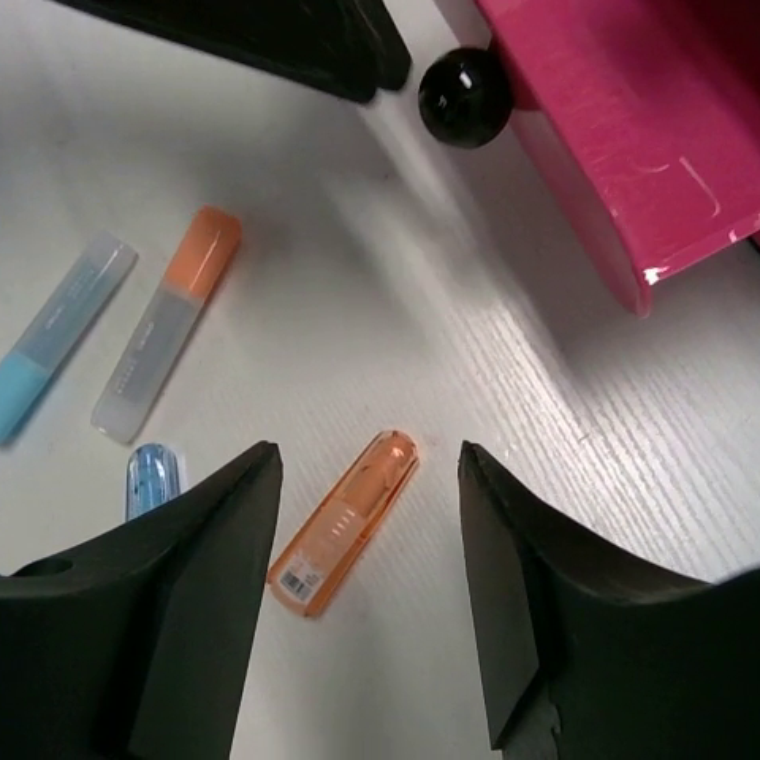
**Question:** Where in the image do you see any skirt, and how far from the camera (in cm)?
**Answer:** Not visible.

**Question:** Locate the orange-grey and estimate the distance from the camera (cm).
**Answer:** x=168, y=322, 29.2 cm

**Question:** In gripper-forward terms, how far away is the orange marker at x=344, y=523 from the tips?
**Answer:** 3.7 cm.

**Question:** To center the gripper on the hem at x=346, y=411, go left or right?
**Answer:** Not found.

